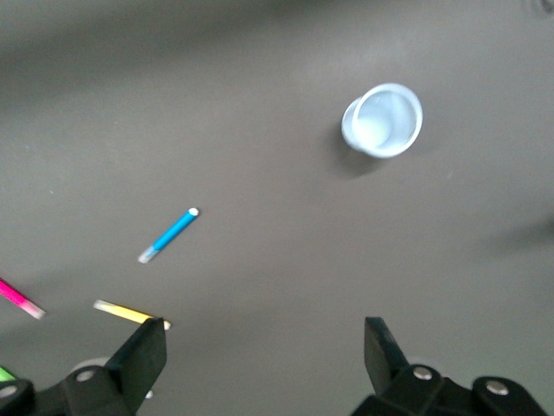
Prompt: Straight-line distance, the blue marker at pixel (170, 236) to pixel (108, 258)?
Response: 123 mm

Prompt: Guess how far the blue marker at pixel (170, 236) is from the lens.
Response: 573 mm

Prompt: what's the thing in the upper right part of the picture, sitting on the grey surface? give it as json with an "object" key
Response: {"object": "white cup"}

Prompt: What's the range from the camera to pixel (527, 282)?
Response: 577 mm

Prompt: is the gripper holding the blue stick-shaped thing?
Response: no, it's lying on the surface

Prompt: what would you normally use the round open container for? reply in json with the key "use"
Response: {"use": "holding drinks"}

